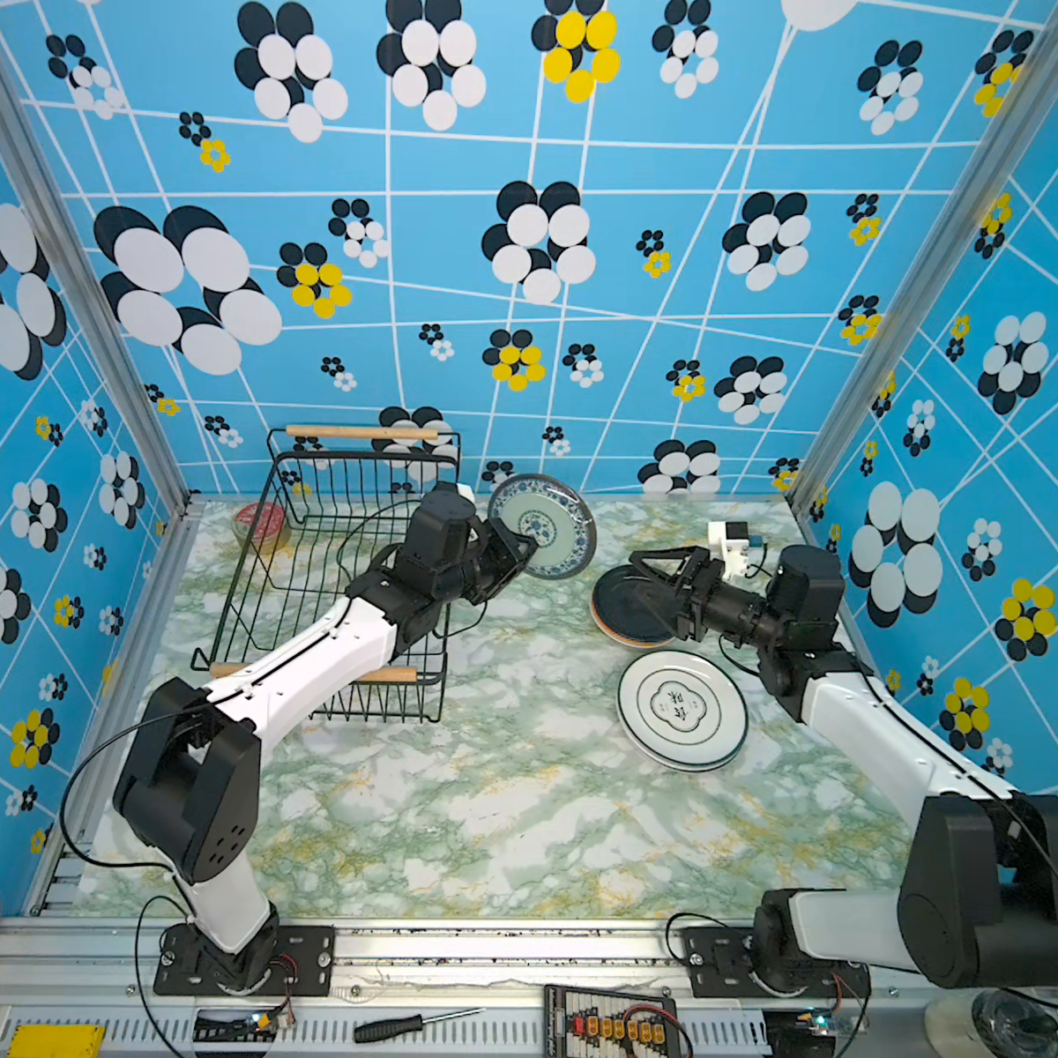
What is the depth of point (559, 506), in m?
0.854
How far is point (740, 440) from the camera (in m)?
1.167
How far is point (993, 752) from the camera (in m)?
0.830
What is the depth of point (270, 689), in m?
0.502
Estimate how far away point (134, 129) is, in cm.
79.5
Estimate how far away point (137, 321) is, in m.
0.983
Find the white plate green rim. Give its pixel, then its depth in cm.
(680, 709), 92.3 cm
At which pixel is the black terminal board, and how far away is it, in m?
(581, 1021), 0.699 m
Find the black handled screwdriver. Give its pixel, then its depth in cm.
(407, 1023), 70.7 cm
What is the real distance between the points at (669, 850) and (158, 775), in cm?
64.4
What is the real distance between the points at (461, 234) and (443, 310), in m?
0.114
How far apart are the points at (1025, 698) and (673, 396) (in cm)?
63.1
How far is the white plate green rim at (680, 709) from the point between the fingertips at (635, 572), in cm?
24.2
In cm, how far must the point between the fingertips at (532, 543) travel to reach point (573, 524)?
6.8
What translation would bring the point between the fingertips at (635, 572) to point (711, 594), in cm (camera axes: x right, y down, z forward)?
6.4, 2.3, -7.8
